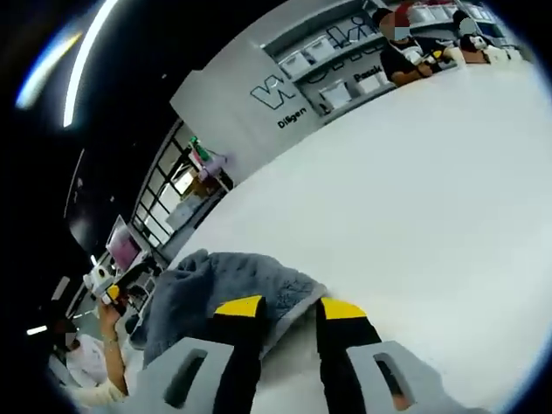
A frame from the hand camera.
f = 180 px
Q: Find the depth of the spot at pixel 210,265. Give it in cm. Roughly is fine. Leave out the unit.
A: 28
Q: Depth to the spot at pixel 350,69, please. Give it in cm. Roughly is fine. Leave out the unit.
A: 182
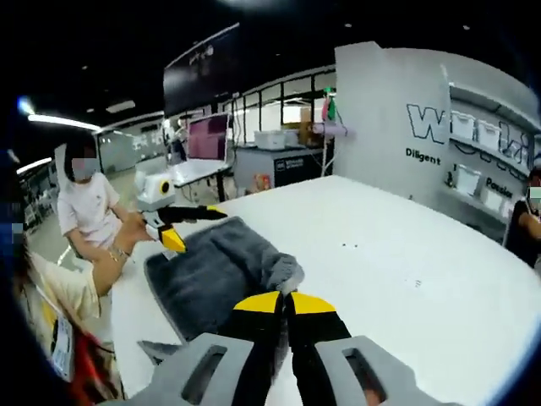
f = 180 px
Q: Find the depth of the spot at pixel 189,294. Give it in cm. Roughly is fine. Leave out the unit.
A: 30
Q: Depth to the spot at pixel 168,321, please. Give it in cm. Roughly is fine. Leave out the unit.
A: 24
